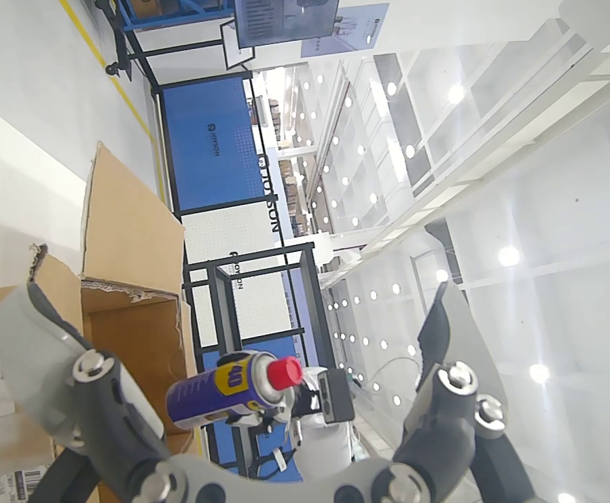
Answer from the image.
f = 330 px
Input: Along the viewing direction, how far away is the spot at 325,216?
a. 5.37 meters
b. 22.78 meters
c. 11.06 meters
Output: a
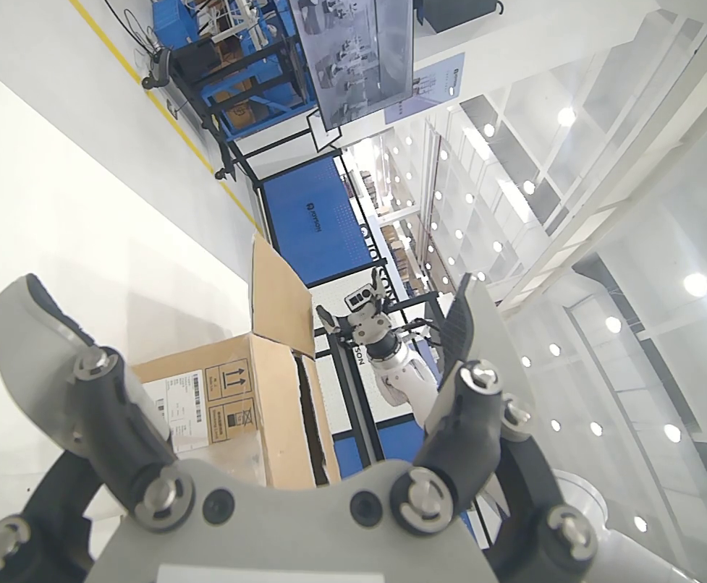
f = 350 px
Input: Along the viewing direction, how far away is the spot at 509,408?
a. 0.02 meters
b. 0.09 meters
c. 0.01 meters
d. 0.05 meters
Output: b
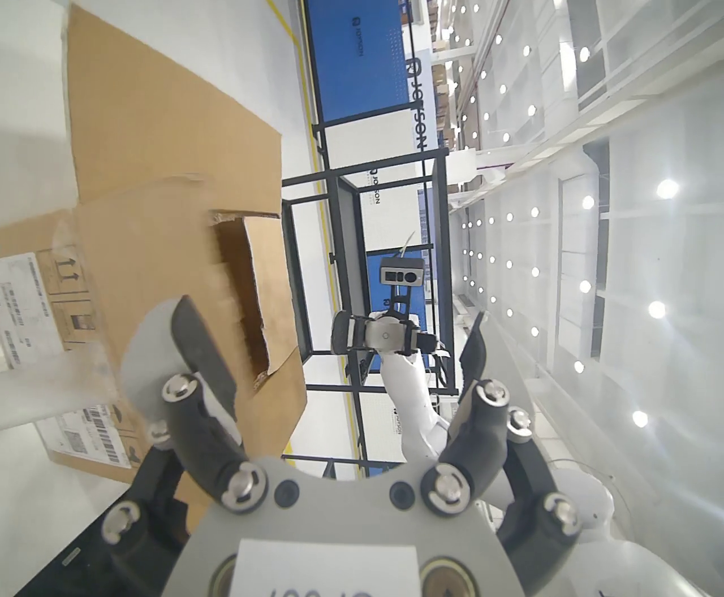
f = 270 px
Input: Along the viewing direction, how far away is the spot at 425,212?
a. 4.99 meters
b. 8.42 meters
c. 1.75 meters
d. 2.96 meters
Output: d
